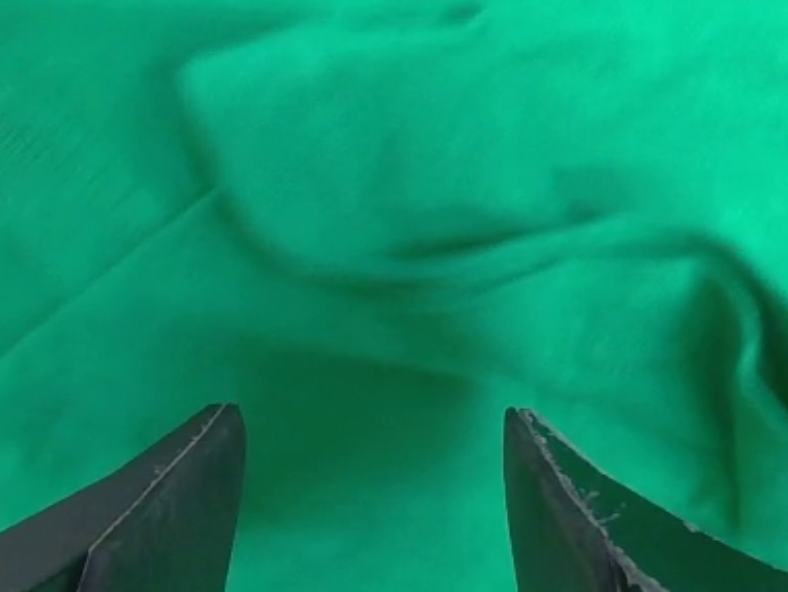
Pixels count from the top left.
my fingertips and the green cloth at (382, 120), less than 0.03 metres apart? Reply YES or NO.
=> NO.
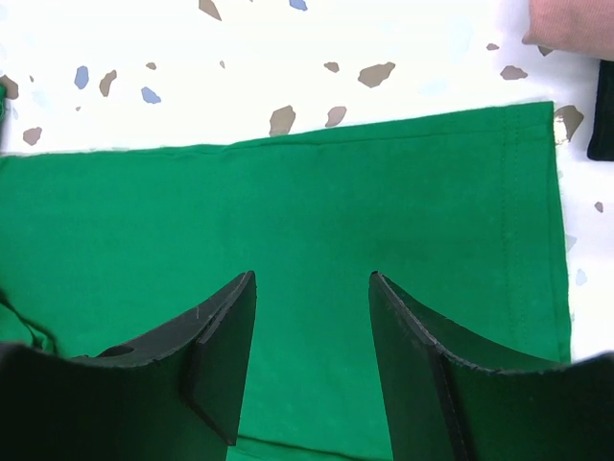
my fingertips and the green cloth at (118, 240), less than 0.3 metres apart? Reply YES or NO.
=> YES.
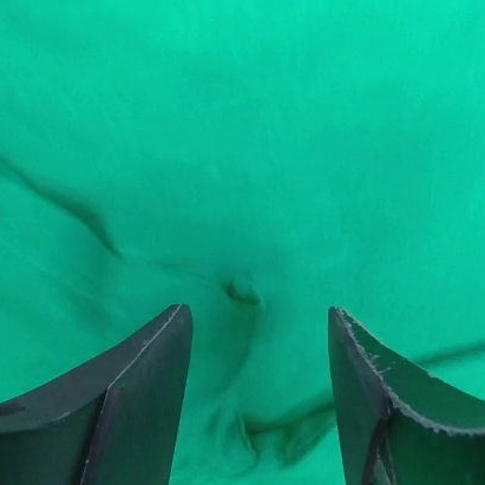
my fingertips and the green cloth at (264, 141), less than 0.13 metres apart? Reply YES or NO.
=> YES.
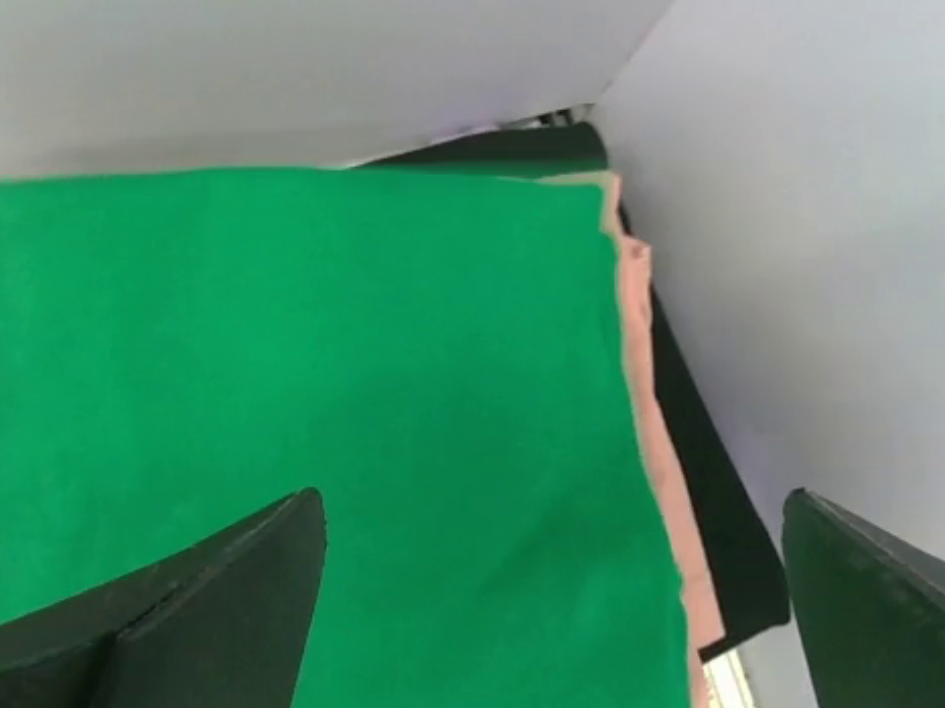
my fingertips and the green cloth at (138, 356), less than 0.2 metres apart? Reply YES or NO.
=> YES.
